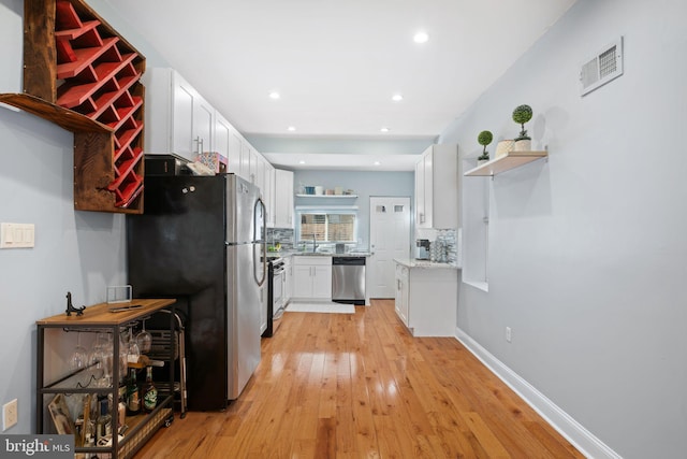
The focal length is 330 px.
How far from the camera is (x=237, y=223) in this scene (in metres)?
2.45

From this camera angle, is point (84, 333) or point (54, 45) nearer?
point (54, 45)

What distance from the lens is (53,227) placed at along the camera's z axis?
5.85 ft

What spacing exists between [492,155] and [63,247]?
138 inches

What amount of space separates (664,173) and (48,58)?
3.00 metres

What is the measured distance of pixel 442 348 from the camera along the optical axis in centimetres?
368

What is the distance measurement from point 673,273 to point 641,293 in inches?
7.8

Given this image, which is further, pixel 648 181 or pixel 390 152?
pixel 390 152

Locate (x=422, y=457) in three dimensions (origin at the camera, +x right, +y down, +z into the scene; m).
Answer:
(0.45, 1.29, 1.88)

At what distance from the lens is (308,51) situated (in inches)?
107

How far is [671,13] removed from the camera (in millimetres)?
1513

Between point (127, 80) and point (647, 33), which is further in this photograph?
point (127, 80)

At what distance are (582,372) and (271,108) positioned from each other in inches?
152

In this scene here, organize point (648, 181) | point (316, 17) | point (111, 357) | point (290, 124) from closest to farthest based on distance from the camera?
point (648, 181), point (111, 357), point (316, 17), point (290, 124)

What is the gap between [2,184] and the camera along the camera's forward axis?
1516 millimetres

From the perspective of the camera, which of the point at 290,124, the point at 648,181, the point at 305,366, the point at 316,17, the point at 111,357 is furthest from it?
the point at 290,124

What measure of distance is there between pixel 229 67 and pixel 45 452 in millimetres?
2968

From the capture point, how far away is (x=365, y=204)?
6707 millimetres

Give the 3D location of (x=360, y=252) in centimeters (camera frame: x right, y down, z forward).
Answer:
(33, 45, 664)

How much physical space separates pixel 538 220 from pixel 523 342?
38.4 inches

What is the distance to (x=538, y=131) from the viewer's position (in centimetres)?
248

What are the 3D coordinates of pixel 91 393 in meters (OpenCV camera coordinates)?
(-1.34, 0.88, 1.76)

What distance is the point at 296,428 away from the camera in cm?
216
